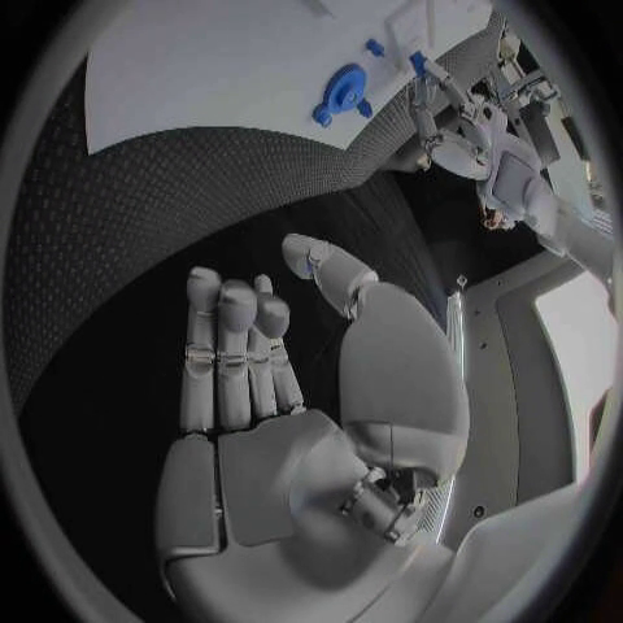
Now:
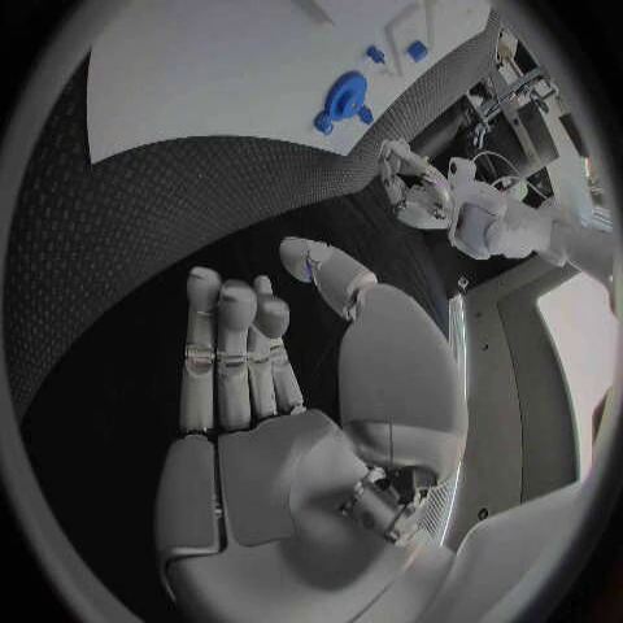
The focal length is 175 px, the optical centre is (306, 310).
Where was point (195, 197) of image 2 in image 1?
[192, 189]
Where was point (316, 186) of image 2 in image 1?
[314, 180]
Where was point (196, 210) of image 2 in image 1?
[193, 202]
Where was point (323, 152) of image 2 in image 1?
[322, 145]
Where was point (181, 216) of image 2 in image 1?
[178, 207]
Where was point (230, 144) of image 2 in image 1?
[227, 136]
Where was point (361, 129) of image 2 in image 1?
[360, 122]
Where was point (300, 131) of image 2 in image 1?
[299, 123]
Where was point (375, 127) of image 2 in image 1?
[375, 122]
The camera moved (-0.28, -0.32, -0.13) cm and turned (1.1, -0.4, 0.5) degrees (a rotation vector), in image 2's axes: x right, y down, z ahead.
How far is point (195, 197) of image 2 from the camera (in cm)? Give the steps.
In image 1: (192, 189)
Lens distortion: too large to triangulate
Estimated depth ~ 15.9 cm
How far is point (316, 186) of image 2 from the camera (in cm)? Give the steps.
In image 1: (314, 180)
Lens distortion: too large to triangulate
Estimated depth ~ 36.7 cm
